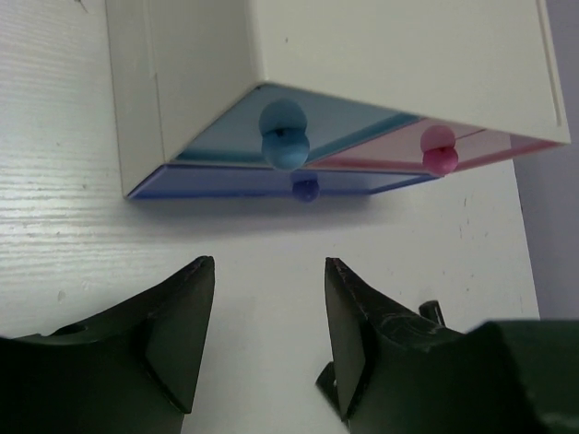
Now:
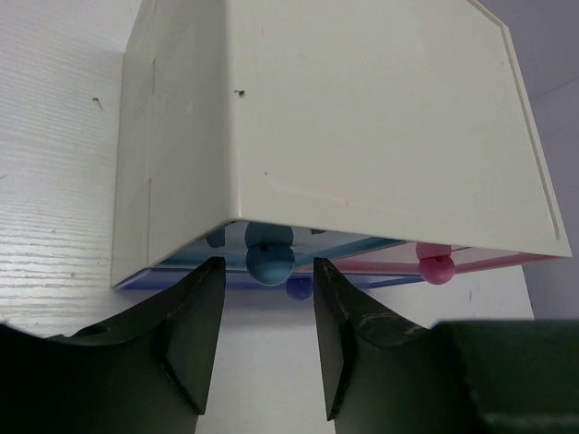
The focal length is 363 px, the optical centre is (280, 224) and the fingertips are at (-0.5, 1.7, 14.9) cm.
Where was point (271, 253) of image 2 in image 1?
[287, 138]
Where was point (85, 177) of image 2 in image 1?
[80, 86]
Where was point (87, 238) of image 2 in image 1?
[92, 149]
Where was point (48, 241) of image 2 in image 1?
[54, 154]
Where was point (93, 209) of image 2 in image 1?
[94, 120]
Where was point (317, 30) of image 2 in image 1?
out of view
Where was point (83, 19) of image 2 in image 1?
out of view
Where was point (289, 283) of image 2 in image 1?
[296, 187]
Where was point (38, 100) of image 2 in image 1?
[16, 2]
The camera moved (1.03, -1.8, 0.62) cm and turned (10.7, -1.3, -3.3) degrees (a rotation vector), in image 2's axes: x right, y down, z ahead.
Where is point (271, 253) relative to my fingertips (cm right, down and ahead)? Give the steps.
Match in image 1: (287, 138)
Lens distortion: small
With the camera's turn undone = (287, 138) rotated by (-10.7, 1.3, 3.3) degrees = (298, 208)
Parallax in y = 208 - 253 = -45 px
Pixels from centre = 208 - 224 = -16 px
Depth = (focal length · move down - pixels from centre · move ahead) / parallax = (363 · (-1.8) - (-16) · 0.62) / (-45) = (-653.4 - (-9.92)) / (-45) = -643.48 / (-45) = 14.3 cm
Right of the camera = (x - centre x) · depth / focal length = (271 - 280) · 14.3 / 363 = -0.4 cm
Down from the camera = (y - centre y) · depth / focal length = (253 - 224) · 14.3 / 363 = 1.1 cm
From the fingertips = (right, down, depth) - fingertips = (-0.4, 1.1, 14.3) - (-0.5, 1.7, 14.9) = (0.1, -0.6, -0.6) cm
Is that point where the fingertips would close? yes
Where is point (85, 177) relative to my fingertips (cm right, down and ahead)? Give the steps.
Match in image 1: (80, 86)
Lens distortion: small
With the camera's turn undone = (80, 86) rotated by (-10.7, 1.3, 3.3) degrees = (107, 150)
Parallax in y = 150 - 177 = -27 px
Pixels from centre = 150 - 224 = -74 px
Depth = (focal length · move down - pixels from centre · move ahead) / parallax = (363 · (-1.8) - (-74) · 0.62) / (-27) = (-653.4 - (-45.88)) / (-27) = -607.52 / (-27) = 22.5 cm
Right of the camera = (x - centre x) · depth / focal length = (85 - 280) · 22.5 / 363 = -12.1 cm
Down from the camera = (y - centre y) · depth / focal length = (177 - 224) · 22.5 / 363 = -2.9 cm
From the fingertips = (right, down, depth) - fingertips = (-12.1, -2.9, 22.5) - (-0.5, 1.7, 14.9) = (-11.6, -4.6, 7.6) cm
Is that point where the fingertips would close? no
